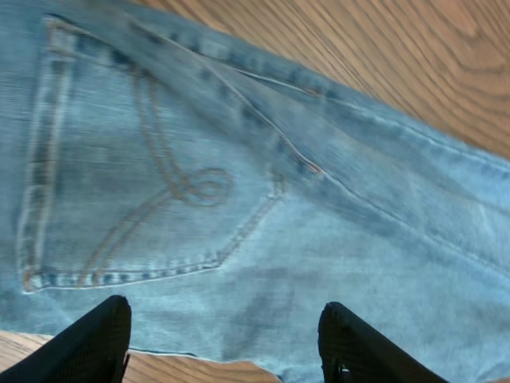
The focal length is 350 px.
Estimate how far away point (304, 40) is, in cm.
21.7
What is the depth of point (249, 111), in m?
0.213
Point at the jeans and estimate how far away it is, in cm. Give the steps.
Position in the image: (312, 213)
Endpoints: (198, 356), (249, 44)
Size in the image = √((249 − 198)² + (356 − 44)²) = 316 px
Actual size ≈ 22.1 cm
Distance = focal length × actual size ÷ size in the image = 350 × 22.1 ÷ 316 = 24.5 cm
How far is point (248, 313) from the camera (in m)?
0.256
